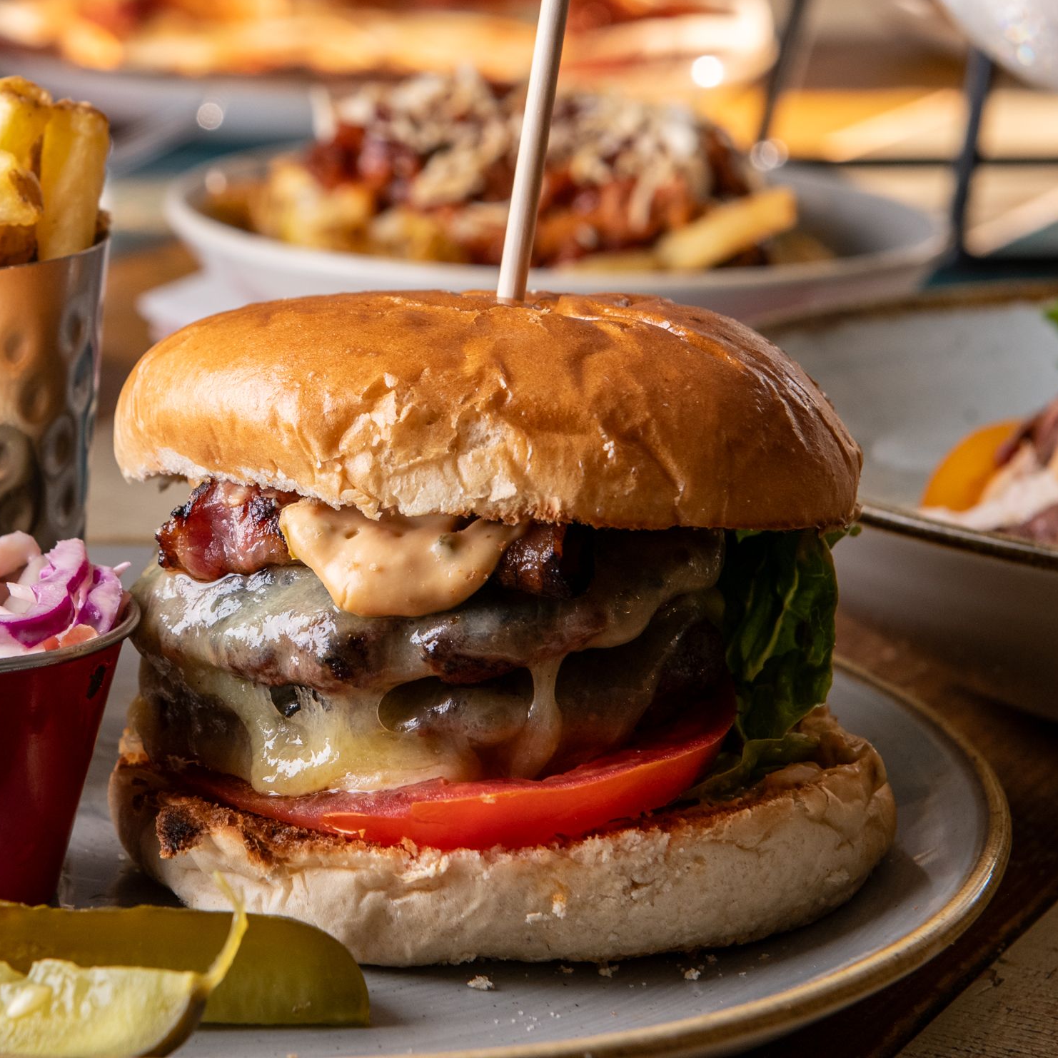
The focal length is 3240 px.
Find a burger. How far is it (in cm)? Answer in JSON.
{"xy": [490, 626], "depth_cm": 46.7}
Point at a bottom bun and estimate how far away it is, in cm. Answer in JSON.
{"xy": [542, 881], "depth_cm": 45.0}
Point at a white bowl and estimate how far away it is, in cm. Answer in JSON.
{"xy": [760, 290], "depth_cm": 70.2}
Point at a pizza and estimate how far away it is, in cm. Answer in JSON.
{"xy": [377, 16], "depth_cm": 133.4}
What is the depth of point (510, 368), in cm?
46.6
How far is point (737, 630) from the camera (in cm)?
48.6
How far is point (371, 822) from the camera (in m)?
0.464
